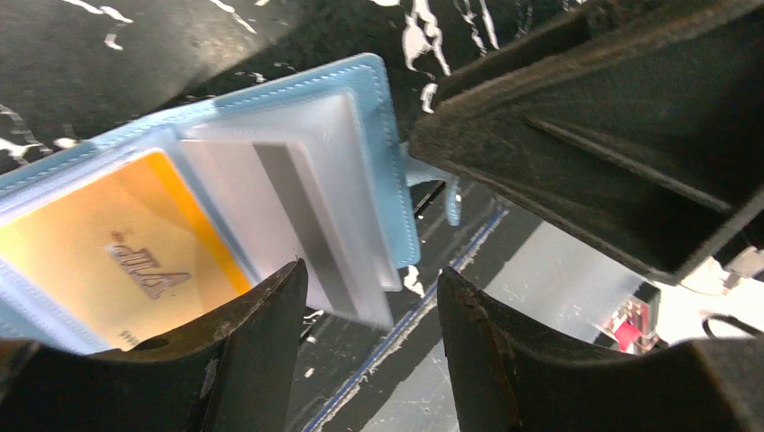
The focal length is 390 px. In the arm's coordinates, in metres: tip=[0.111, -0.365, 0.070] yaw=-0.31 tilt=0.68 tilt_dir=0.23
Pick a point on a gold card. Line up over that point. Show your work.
Gold card: pixel (118, 247)
Where the gripper would land: (306, 209)
Gap right in the image ≈ -0.076 m
Gap up in the image ≈ 0.015 m (measured parallel to the ground, though from here the point appears below the landing spot)
Image right, in the arm's axes = (cos(yaw), sin(yaw)) = (cos(-0.31), sin(-0.31)) = (0.952, -0.305)
Image up, in the arm's axes = (-sin(yaw), cos(yaw)) = (0.305, 0.952)
Move = gap right × image right + gap up × image up = -0.076 × (0.952, -0.305) + 0.015 × (0.305, 0.952) = (-0.068, 0.037) m
New position = tip + move = (0.111, -0.365) + (-0.068, 0.037) = (0.043, -0.328) m
Distance to move = √((-0.068)² + 0.037²) = 0.077 m
Lined up before moving (within 0.02 m)? 0.077 ≥ 0.02, so no
